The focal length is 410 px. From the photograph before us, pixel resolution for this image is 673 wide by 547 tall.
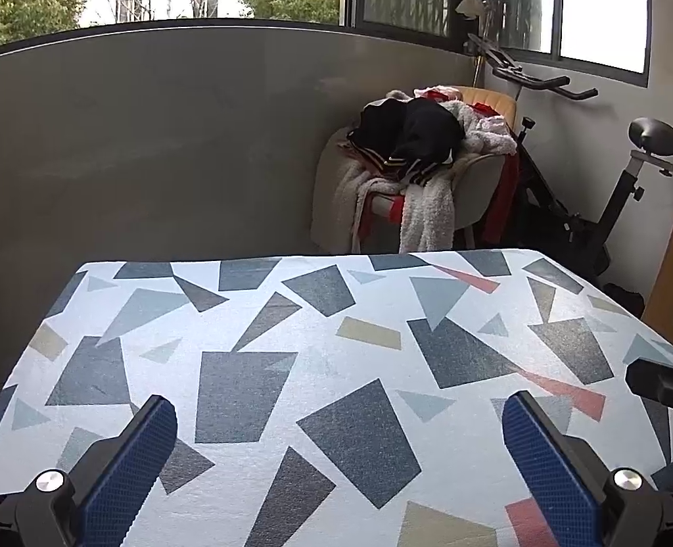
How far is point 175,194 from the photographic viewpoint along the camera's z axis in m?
1.194

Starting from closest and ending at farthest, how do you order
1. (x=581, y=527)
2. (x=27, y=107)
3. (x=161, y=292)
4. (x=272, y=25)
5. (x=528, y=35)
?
(x=581, y=527), (x=161, y=292), (x=27, y=107), (x=272, y=25), (x=528, y=35)

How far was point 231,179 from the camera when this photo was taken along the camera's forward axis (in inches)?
50.92

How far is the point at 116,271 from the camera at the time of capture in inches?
25.30

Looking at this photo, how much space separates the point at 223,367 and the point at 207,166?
934 millimetres

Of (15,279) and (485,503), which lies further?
(15,279)

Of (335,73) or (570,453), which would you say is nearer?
(570,453)

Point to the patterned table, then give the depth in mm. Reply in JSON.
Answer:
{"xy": [339, 356], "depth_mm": 486}

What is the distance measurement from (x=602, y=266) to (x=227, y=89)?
58.31 inches

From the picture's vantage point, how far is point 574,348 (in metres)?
0.493

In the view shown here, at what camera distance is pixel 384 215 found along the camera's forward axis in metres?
1.265

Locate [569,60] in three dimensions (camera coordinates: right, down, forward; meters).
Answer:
(1.099, -1.009, 1.487)

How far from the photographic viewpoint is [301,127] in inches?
53.66

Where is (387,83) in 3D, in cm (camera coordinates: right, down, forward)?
(20.6, -76.7, 150.4)

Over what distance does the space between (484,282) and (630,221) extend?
1.156m

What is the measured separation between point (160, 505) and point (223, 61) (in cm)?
119.6

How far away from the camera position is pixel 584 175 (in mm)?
1468

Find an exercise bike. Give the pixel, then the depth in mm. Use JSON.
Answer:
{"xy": [612, 210], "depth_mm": 1199}

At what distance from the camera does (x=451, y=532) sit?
0.274m
